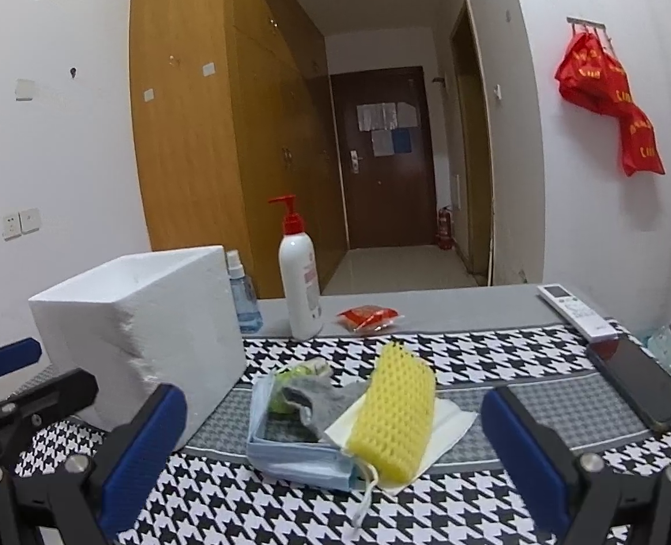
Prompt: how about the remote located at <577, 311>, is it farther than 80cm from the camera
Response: no

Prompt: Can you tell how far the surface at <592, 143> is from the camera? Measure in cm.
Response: 106.4cm

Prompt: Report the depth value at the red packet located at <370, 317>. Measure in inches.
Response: 19.0in

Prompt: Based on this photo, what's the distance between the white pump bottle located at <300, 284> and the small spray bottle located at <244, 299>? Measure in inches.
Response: 4.5in

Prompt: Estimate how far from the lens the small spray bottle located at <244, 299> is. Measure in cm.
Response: 53.2cm

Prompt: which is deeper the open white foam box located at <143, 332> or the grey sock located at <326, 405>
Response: the grey sock

